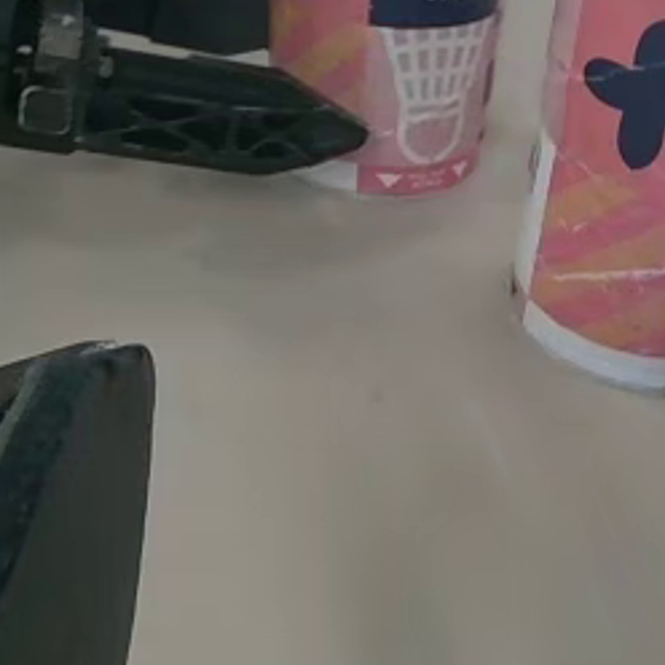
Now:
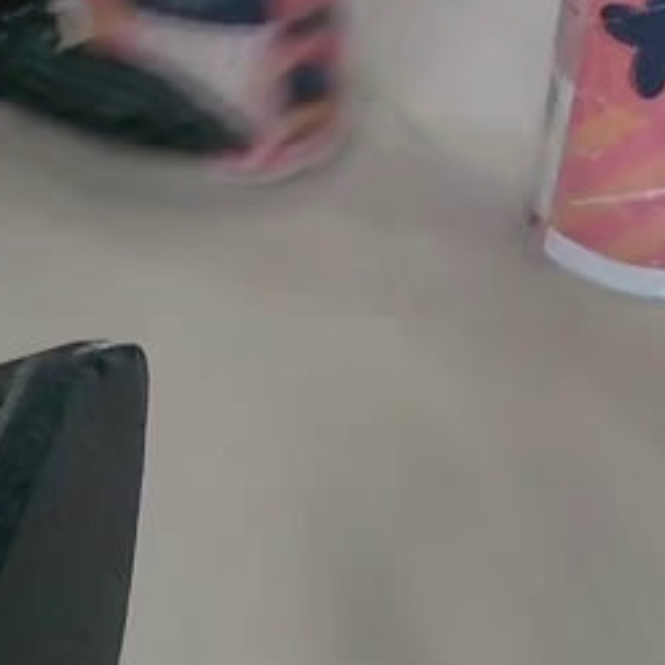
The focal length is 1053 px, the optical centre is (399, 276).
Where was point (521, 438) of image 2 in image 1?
[472, 555]
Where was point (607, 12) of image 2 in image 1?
[591, 68]
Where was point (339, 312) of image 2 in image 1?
[286, 391]
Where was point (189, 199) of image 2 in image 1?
[141, 252]
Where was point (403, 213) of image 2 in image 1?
[374, 275]
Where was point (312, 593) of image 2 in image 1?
out of view
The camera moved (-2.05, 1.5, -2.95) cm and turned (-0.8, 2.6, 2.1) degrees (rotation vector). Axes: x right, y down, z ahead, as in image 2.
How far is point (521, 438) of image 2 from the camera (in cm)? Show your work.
Match in image 1: (472, 555)
Lens distortion: small
Without the rotation = (472, 555) rotated by (0.8, -2.6, -2.1) degrees = (434, 537)
Shift in y = 537 − 438 = 99 px
Pixels from centre = 537 − 276 = 261 px
Depth = (focal length × move down − pixels from centre × move ahead) ÷ shift = (1053 × 1.5 − 261 × (-2.95)) ÷ 99 = (1579.5 − (-769.95)) ÷ 99 = 2349.45 ÷ 99 = 23.7 cm
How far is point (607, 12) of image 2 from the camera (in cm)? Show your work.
Match in image 1: (591, 68)
Lens distortion: small
Without the rotation = (591, 68) rotated by (0.8, -2.6, -2.1) degrees = (535, 48)
Shift in x = 535 − 607 = -72 px
Pixels from centre = 535 − 399 = 136 px
Depth = (focal length × move right − pixels from centre × move ahead) ÷ shift = (1053 × (-2.05) − 136 × (-2.95)) ÷ (-72) = (-2158.65 − (-401.2)) ÷ (-72) = -1757.45 ÷ (-72) = 24.4 cm
